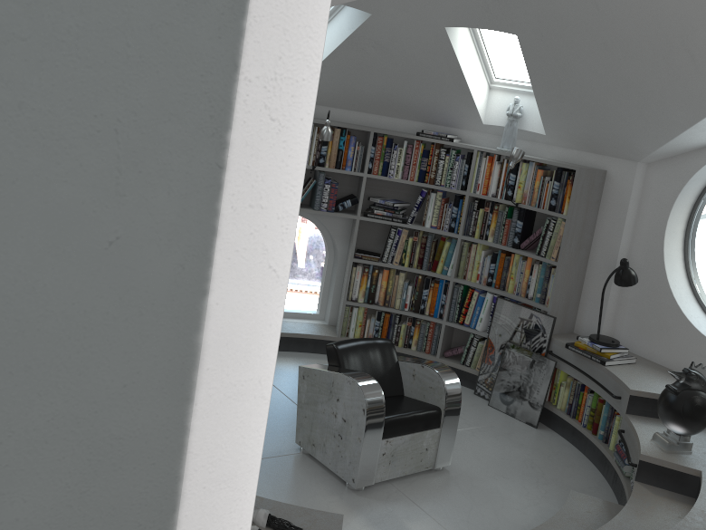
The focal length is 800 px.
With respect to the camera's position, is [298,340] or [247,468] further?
[298,340]

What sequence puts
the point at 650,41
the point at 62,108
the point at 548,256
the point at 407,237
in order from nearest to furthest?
the point at 62,108, the point at 650,41, the point at 548,256, the point at 407,237

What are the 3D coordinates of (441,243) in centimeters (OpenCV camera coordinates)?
(77, -19, 699)

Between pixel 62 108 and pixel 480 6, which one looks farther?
pixel 480 6

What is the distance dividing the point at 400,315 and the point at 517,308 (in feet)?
3.85

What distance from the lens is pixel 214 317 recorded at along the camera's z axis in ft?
4.84

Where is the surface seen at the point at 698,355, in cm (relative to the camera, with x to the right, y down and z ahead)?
(252, 66, 582)

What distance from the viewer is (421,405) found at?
525 cm

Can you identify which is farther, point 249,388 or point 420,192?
point 420,192

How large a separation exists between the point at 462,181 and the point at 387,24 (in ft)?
5.17

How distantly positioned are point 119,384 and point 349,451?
363 cm

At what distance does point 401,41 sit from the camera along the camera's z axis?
20.0 ft

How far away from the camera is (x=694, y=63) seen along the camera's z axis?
457 cm

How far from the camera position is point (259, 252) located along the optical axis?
1488 millimetres

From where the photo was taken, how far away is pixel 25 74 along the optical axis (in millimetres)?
1193

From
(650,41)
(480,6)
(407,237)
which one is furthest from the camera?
(407,237)

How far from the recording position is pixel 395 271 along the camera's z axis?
280 inches

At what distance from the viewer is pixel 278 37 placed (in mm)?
1392

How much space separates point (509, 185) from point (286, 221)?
5347 mm

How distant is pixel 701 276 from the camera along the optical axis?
2459cm

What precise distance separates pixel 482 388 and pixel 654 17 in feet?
11.3

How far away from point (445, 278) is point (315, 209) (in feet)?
4.20

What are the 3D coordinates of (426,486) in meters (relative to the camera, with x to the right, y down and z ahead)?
(0.46, 1.39, 5.11)
